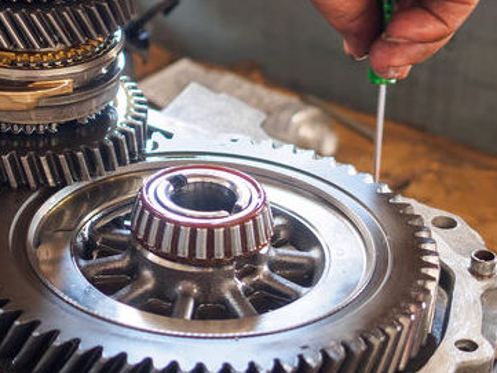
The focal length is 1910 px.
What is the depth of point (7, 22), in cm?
85.2
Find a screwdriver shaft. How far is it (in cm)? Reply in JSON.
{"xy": [379, 131], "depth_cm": 98.1}
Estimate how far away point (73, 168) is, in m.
0.89
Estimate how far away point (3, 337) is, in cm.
81.8
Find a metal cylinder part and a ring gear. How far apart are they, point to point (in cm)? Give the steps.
Metal cylinder part: pixel (201, 215), depth ≈ 84.6 cm
Ring gear: pixel (182, 346), depth ≈ 79.6 cm
Difference across the image ≈ 5.2 cm
Depth difference = 84.6 - 79.6 = 5.0 cm
Distance = sqrt(difference across the image^2 + depth difference^2) = sqrt(5.2^2 + 5.0^2) = 7.2 cm
